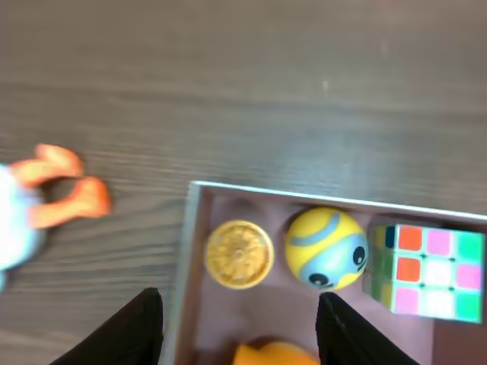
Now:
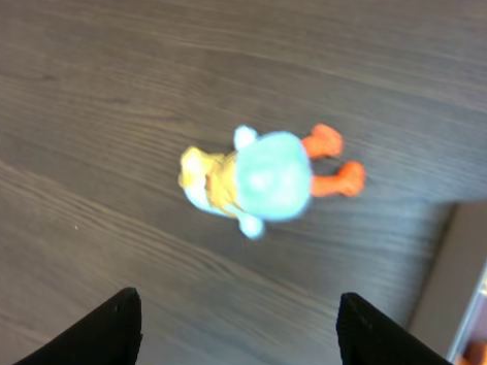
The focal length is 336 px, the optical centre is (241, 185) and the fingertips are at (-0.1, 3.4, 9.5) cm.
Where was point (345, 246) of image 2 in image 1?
[109, 273]
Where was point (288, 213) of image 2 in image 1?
[17, 258]
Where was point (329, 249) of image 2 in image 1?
[93, 280]
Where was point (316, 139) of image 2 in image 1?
[32, 165]
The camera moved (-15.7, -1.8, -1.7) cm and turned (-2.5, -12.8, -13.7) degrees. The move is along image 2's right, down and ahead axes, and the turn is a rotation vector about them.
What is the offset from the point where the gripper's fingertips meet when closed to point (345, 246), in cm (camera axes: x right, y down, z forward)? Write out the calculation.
Match in image 1: (109, 273)
Lens distortion: small
With the camera's turn undone = (109, 273) rotated by (2.5, 12.8, 13.7) degrees = (176, 230)
Shift in x = 176 - 345 = -169 px
Pixels from centre = 176 - 241 = -65 px
Depth = (focal length * move right - pixels from centre * move ahead) / shift = (336 * (-15.7) - (-65) * (-1.7)) / (-169) = (-5275.2 - 110.5) / (-169) = -5385.7 / (-169) = 31.9 cm
Right of the camera = (x - centre x) * depth / focal length = (345 - 241) * 31.9 / 336 = 9.9 cm
Down from the camera = (y - centre y) * depth / focal length = (246 - 185) * 31.9 / 336 = 5.8 cm
Offset = (right, down, depth) - fingertips = (9.9, 5.8, 31.9) - (-0.1, 3.4, 9.5) = (10.0, 2.4, 22.4) cm
Would the fingertips close on that exact spot? no
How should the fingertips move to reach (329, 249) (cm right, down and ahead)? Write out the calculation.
Match in image 1: (93, 280)
Lens distortion: small
With the camera's turn undone = (93, 280) rotated by (2.5, 12.8, 13.7) degrees = (161, 232)
Shift in x = 161 - 329 = -168 px
Pixels from centre = 161 - 241 = -80 px
Depth = (focal length * move right - pixels from centre * move ahead) / shift = (336 * (-15.7) - (-80) * (-1.7)) / (-168) = (-5275.2 - 136) / (-168) = -5411.2 / (-168) = 32.2 cm
Right of the camera = (x - centre x) * depth / focal length = (329 - 241) * 32.2 / 336 = 8.4 cm
Down from the camera = (y - centre y) * depth / focal length = (249 - 185) * 32.2 / 336 = 6.1 cm
Offset = (right, down, depth) - fingertips = (8.4, 6.1, 32.2) - (-0.1, 3.4, 9.5) = (8.5, 2.7, 22.7) cm
Would the fingertips close on that exact spot? no
